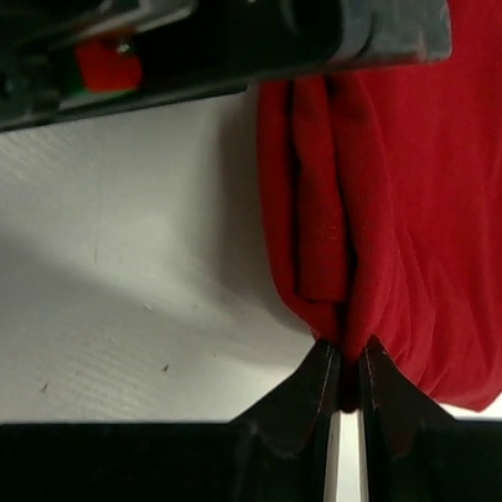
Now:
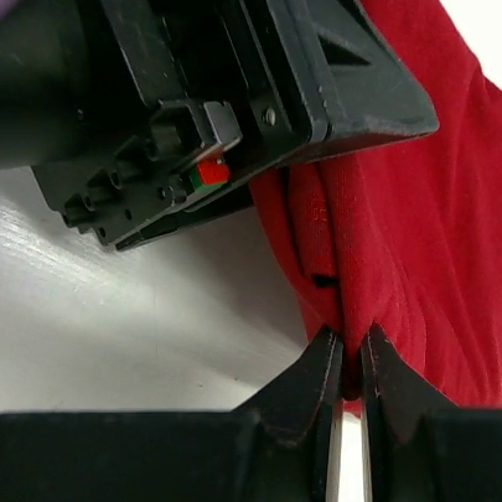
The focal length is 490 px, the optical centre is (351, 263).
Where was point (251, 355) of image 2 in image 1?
[219, 290]
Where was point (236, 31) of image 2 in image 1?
moved
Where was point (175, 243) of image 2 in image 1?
[142, 130]
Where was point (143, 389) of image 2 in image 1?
[76, 320]
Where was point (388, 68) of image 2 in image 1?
moved
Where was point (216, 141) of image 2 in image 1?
moved
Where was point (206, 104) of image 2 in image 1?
moved
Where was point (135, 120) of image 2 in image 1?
moved
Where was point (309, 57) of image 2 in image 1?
moved
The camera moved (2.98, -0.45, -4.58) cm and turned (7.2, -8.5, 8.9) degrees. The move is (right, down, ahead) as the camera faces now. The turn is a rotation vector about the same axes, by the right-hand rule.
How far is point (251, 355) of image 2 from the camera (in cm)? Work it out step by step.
Match in image 1: (219, 290)
Lens distortion: small
With the camera's turn undone = (219, 290) rotated by (-7.2, 8.5, -8.9) degrees = (303, 365)
Shift in x = 303 - 251 = 52 px
Pixels from centre = 303 - 351 = -48 px
Depth = (focal length * move right - pixels from centre * move ahead) / shift = (490 * 2.98 - (-48) * (-4.58)) / 52 = (1460.2 - 219.84) / 52 = 1240.36 / 52 = 23.9 cm
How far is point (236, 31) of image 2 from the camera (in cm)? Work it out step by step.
Match in image 1: it moved, so can't triangulate
Depth by eye ≈ 10.0 cm
